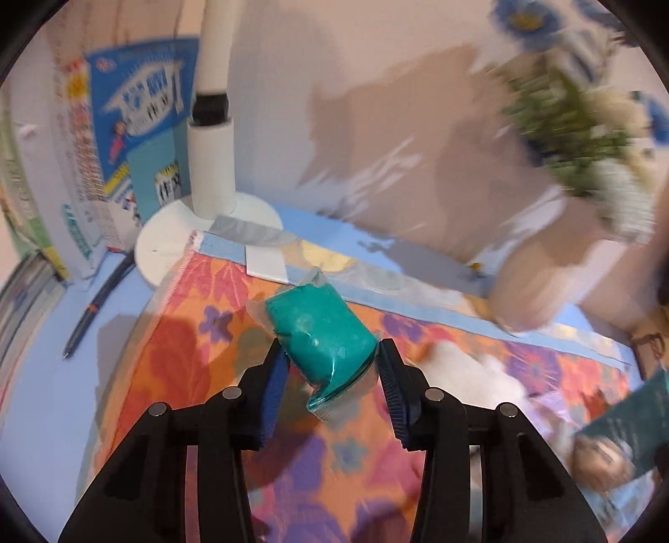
Camera distance of point (395, 334), in centimeters?
Answer: Roughly 20.2 centimeters from the viewpoint.
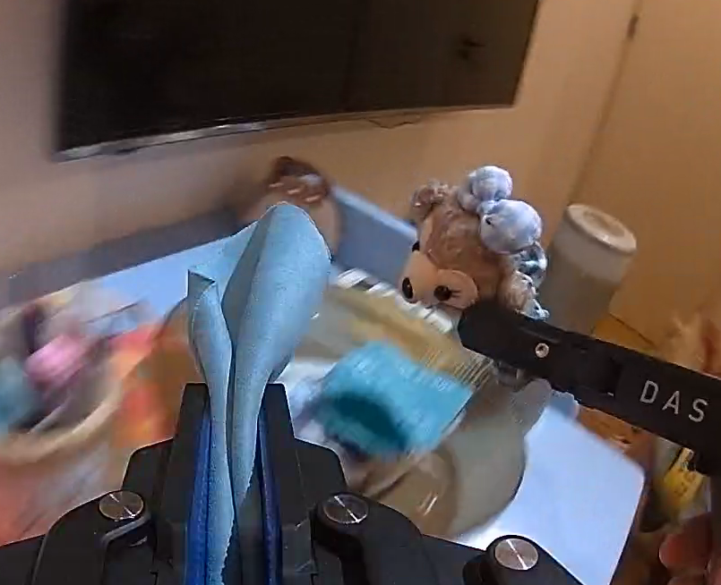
Camera distance of point (320, 145), in centimeters?
Answer: Roughly 79.3 centimeters from the viewpoint.
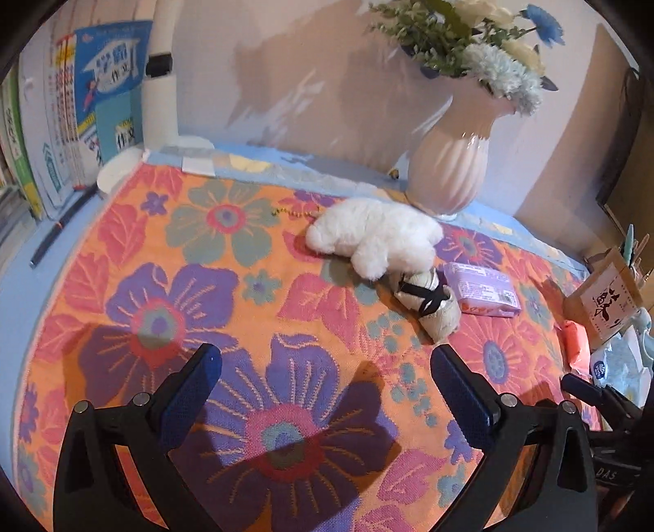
Camera distance of point (529, 273), in centimeters?
Answer: Roughly 25.0 centimeters from the viewpoint.
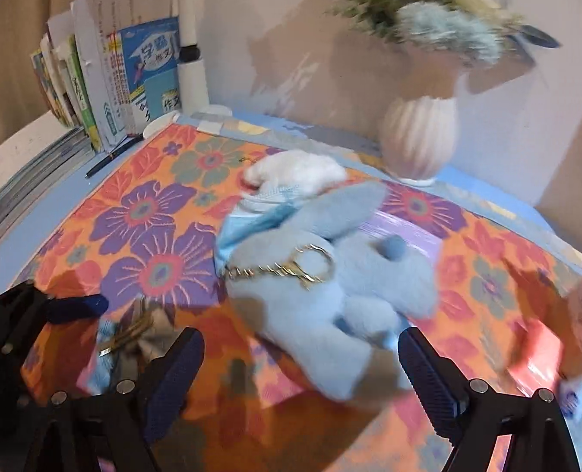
Camera distance of point (432, 326), in centimeters?
Answer: Roughly 16.9 centimeters from the viewpoint.
